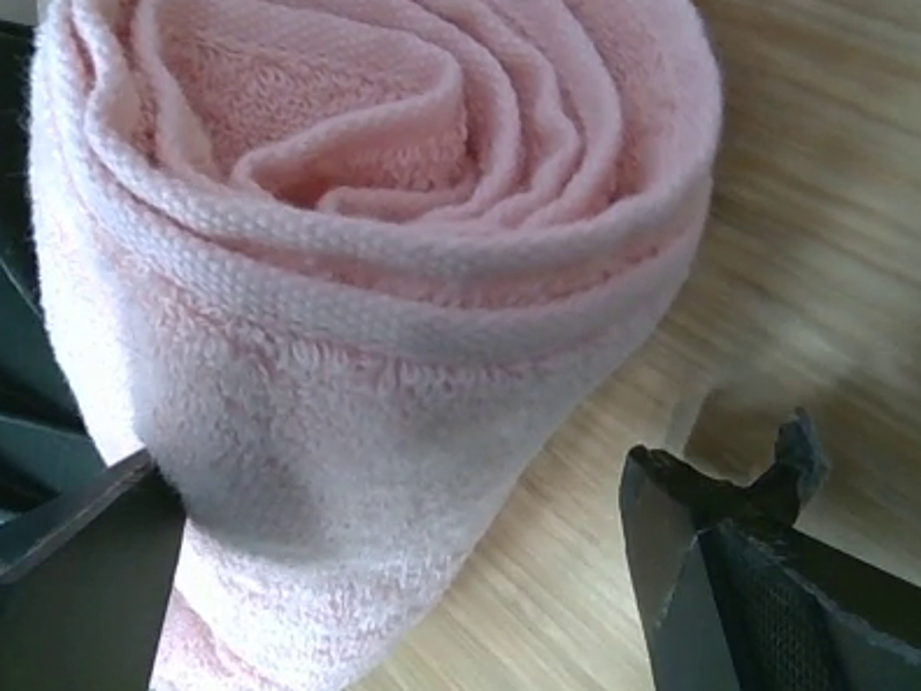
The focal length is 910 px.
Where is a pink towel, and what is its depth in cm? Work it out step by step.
Location: (375, 103)
Endpoints: (40, 257), (691, 257)
Size in pixels = 691 − 40 = 651 px
Actual size ≈ 8.7 cm
Distance from the camera = focal length × actual size / size in pixels = 910 × 8.7 / 651 = 12.2 cm
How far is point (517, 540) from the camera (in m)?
0.198
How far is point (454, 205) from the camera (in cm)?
11.7
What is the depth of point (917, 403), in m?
0.118
